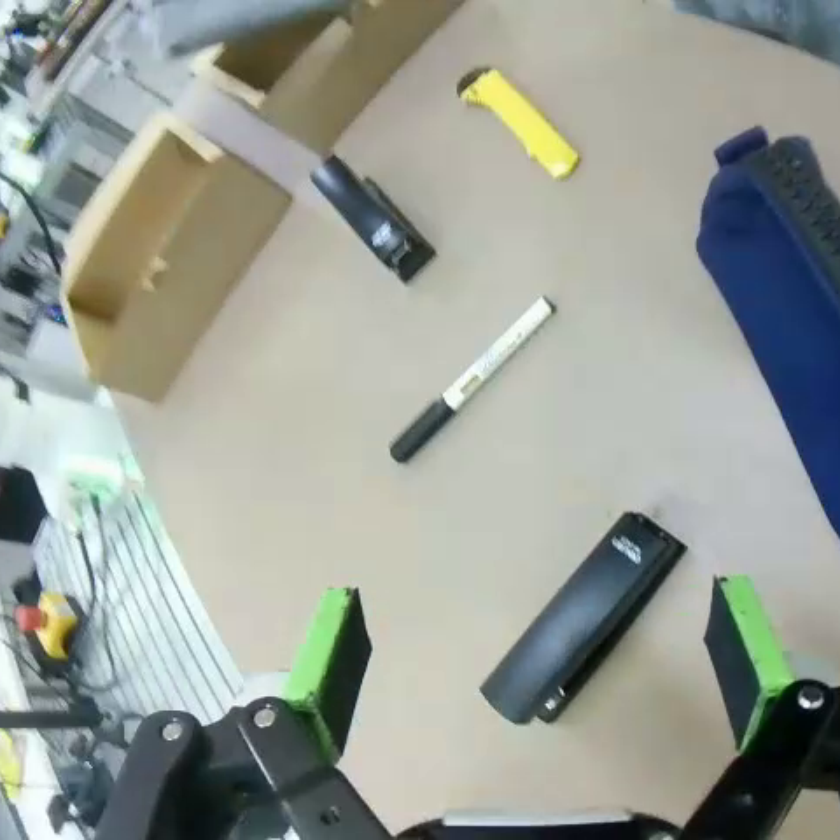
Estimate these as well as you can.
Measure longest side of the stapler. -> roughly 0.117 m
How far does the stapler lie from the point of view of this shot? -> roughly 0.281 m
